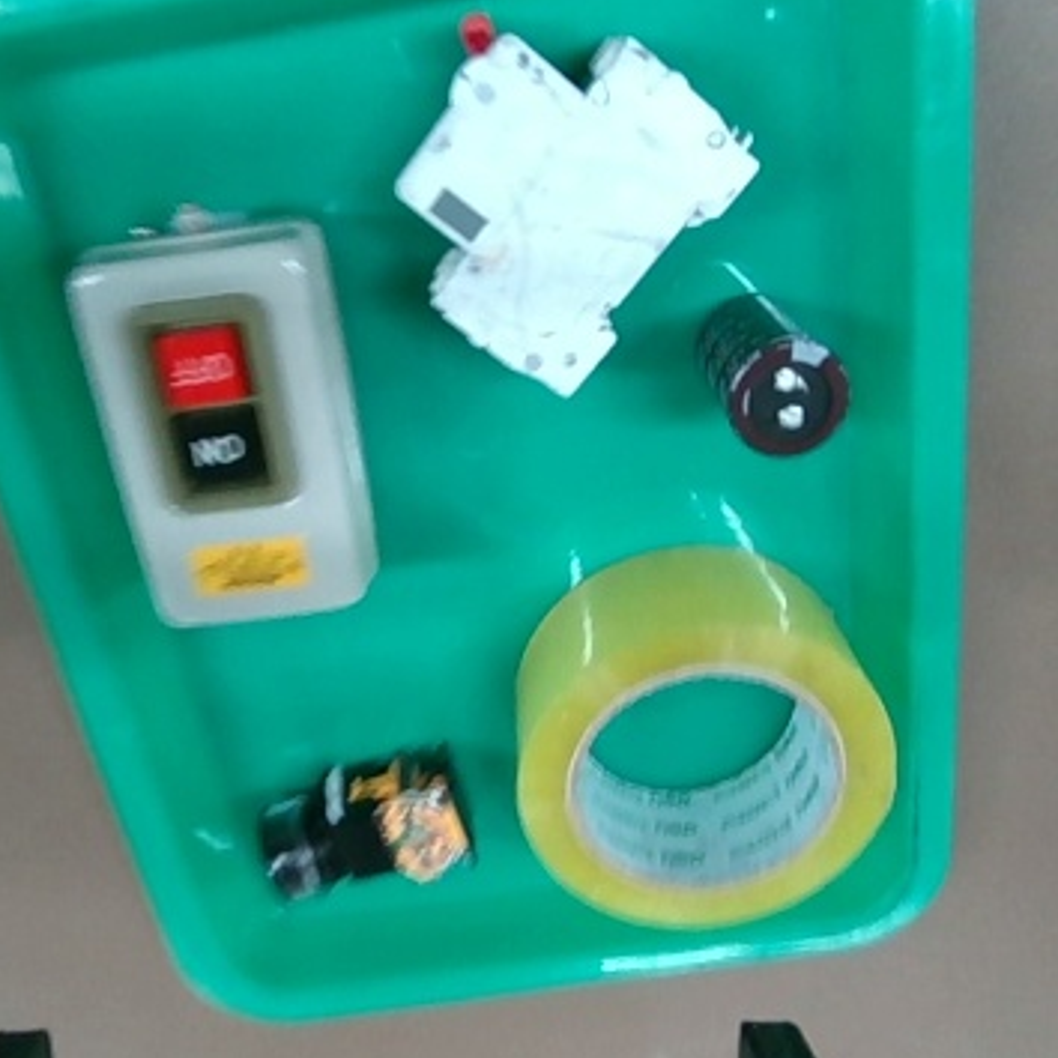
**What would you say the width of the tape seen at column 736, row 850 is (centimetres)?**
10.7 centimetres or so.

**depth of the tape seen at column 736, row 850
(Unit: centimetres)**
I'd estimate 36.8 centimetres.

